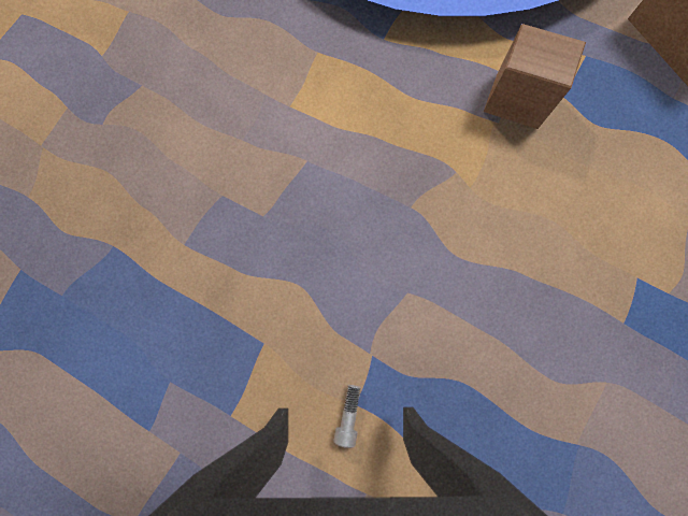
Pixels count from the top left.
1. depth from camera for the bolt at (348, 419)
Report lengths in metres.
0.16 metres
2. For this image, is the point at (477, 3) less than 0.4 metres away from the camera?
Yes
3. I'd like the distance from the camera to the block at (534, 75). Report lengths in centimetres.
16 centimetres
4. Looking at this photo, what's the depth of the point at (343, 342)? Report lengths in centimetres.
18 centimetres
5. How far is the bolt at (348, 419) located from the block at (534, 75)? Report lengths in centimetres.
16 centimetres
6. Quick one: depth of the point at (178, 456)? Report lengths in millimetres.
170 millimetres
